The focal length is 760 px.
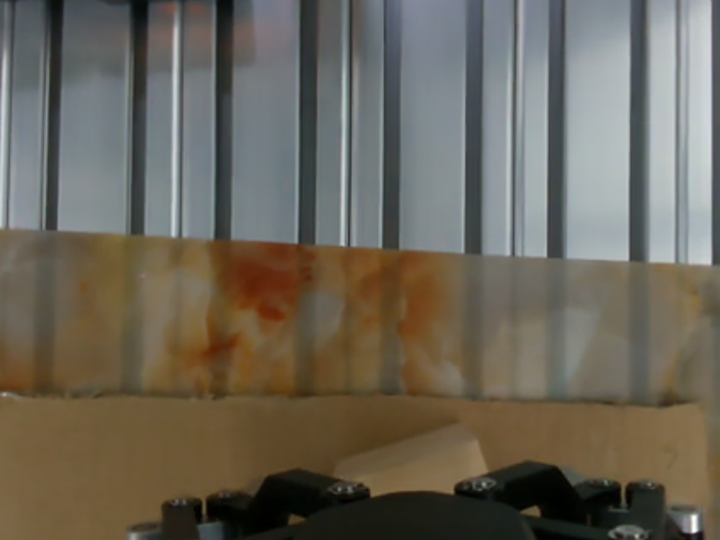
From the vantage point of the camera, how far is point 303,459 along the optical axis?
1.174 feet

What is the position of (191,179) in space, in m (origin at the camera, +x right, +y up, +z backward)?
(-0.080, 0.043, -0.372)

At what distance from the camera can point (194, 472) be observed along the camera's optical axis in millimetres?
358

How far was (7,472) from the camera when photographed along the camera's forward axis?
361 mm

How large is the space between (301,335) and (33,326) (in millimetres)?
123

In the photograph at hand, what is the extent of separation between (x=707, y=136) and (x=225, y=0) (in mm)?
243

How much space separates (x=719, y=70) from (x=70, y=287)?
328 millimetres

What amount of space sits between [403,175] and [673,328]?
0.492ft

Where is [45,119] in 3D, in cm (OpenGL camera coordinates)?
(-14.8, 7.1, -37.6)

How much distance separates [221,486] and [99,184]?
15.3cm

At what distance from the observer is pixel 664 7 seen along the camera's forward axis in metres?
0.369

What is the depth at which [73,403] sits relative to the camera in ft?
1.189

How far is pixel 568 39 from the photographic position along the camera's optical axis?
37.0cm

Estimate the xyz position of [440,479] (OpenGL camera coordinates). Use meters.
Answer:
(0.029, -0.075, -0.271)

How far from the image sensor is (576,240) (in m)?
0.366

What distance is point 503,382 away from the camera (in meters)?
0.362

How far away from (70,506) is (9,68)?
0.206 m

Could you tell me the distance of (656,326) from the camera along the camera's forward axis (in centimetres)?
36.1
